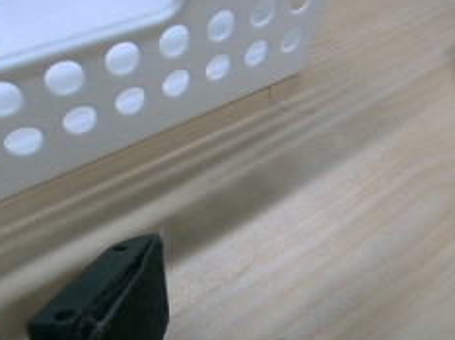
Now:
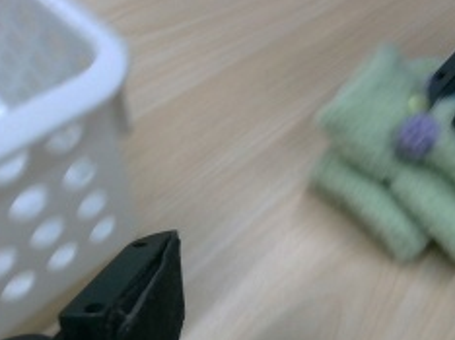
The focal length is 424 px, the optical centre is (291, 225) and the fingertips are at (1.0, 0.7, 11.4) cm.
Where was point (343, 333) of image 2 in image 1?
out of view
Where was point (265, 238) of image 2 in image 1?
[418, 99]
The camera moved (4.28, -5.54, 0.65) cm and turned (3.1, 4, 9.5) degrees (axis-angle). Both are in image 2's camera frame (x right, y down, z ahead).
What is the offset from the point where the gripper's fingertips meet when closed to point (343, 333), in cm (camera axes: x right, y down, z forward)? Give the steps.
Match in image 1: out of view, so can't triangulate
Depth ≈ 15.7 cm
Right of the camera = (x - centre x) * depth / focal length = (343 - 291) * 15.7 / 424 = 1.9 cm
Down from the camera = (y - centre y) * depth / focal length = (333 - 225) * 15.7 / 424 = 4.0 cm
Offset = (right, down, depth) - fingertips = (1.9, 4.0, 15.7) - (1.0, 0.7, 11.4) = (0.9, 3.3, 4.3) cm
Would closing now pinch that exact spot? no
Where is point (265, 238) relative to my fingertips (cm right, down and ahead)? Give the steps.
Match in image 1: (418, 99)
Lens distortion: small
With the camera's turn undone = (418, 99) rotated by (-3.1, -4, -9.5) degrees = (365, 109)
Parallax in y = 109 - 238 = -129 px
Pixels from centre = 109 - 225 = -116 px
Depth = (focal length * move down - pixels from centre * move ahead) / parallax = (424 * (-5.54) - (-116) * 0.65) / (-129) = (-2348.96 - (-75.4)) / (-129) = -2273.56 / (-129) = 17.6 cm
Right of the camera = (x - centre x) * depth / focal length = (265 - 291) * 17.6 / 424 = -1.1 cm
Down from the camera = (y - centre y) * depth / focal length = (238 - 225) * 17.6 / 424 = 0.5 cm
Offset = (right, down, depth) - fingertips = (-1.1, 0.5, 17.6) - (1.0, 0.7, 11.4) = (-2.1, -0.2, 6.2) cm
Would closing now pinch that exact spot? no
